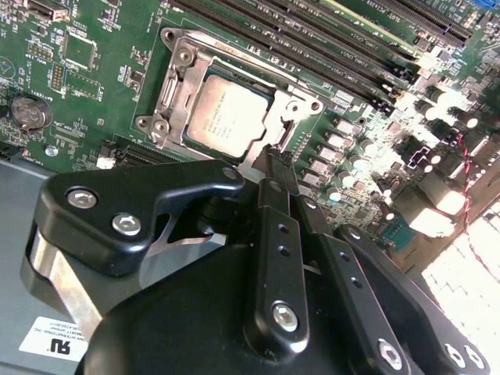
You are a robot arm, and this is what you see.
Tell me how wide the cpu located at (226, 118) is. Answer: 0.043 m
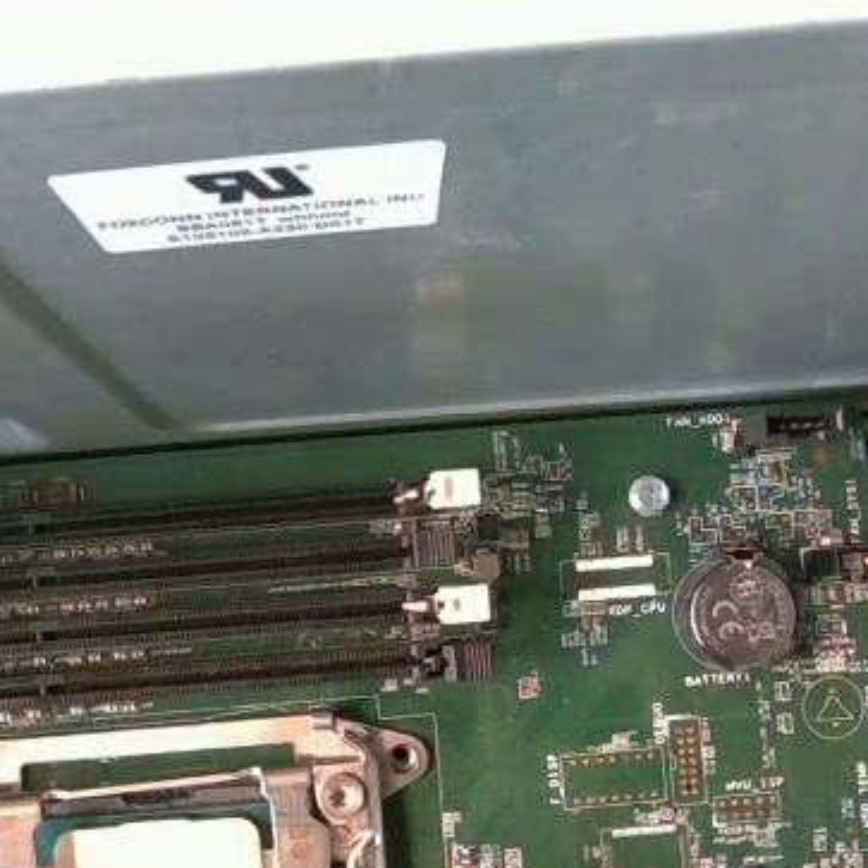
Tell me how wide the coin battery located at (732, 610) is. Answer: 0.023 m
